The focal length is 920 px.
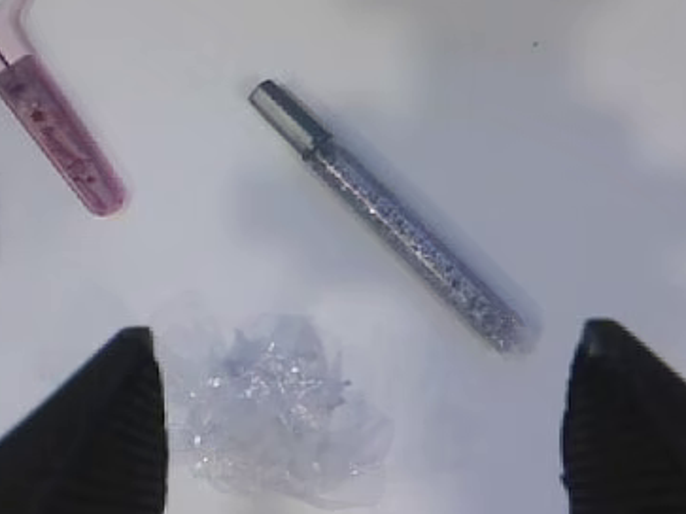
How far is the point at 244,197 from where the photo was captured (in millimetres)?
340

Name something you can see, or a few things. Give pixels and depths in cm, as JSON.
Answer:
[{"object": "crumpled plastic sheet", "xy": [274, 414], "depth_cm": 32.9}]

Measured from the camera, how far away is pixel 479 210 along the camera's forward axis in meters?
0.33

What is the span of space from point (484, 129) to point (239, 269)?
0.10 meters

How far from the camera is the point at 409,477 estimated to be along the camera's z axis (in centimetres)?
32.2

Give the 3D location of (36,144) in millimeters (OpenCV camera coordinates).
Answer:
(-115, -42, 350)

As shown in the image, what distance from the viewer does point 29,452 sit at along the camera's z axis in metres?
0.09

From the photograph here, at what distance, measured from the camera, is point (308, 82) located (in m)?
0.34

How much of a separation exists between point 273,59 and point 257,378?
118 millimetres

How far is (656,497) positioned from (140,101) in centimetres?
29.0

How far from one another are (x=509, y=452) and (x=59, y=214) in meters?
0.18

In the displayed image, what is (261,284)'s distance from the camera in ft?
1.10

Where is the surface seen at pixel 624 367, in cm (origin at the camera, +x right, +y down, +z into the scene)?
(3.1, 1.2, 10.4)

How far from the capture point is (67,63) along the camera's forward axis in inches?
13.91

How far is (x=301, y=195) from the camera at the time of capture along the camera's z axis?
13.30 inches
